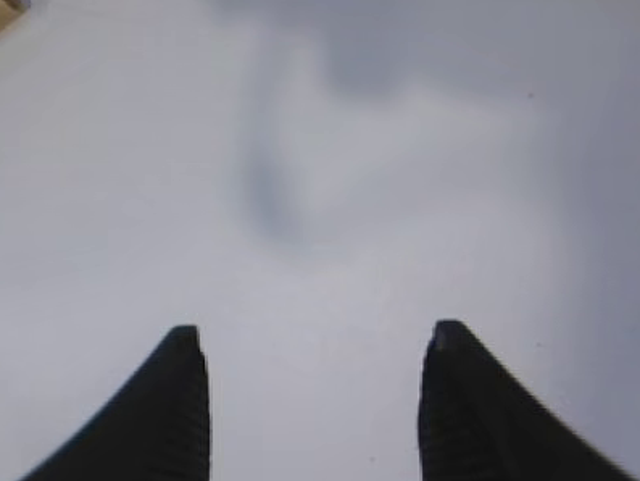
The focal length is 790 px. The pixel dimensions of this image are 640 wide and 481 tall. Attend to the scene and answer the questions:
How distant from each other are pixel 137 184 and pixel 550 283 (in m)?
0.134

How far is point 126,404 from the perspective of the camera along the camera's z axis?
0.094 m

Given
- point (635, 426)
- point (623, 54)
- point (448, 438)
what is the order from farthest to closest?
point (635, 426)
point (623, 54)
point (448, 438)

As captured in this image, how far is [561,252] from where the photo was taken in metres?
0.244

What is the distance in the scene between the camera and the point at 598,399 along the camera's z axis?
253mm

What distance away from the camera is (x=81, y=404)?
0.899ft

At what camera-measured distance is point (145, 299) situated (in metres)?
0.263

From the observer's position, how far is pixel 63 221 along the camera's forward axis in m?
0.260

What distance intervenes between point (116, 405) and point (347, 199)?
0.160m

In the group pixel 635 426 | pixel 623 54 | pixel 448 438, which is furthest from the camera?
pixel 635 426

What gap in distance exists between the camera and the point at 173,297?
261 millimetres

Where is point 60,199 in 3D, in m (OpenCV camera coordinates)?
(-0.085, -0.014, 0.258)

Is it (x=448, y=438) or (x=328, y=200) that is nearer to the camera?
(x=448, y=438)

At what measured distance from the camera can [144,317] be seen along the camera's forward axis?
0.867 feet

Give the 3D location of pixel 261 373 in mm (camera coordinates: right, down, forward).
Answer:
(-19, 43, 264)

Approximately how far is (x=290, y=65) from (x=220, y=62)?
0.022 metres

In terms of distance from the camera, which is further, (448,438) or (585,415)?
(585,415)

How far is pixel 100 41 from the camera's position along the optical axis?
0.244 m

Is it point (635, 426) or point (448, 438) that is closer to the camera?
point (448, 438)

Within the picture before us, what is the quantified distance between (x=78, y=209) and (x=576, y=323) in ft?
0.533

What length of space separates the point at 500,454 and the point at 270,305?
0.585 ft

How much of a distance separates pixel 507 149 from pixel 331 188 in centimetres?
5.5

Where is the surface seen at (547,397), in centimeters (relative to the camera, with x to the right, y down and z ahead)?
(7.2, 4.9, 25.5)
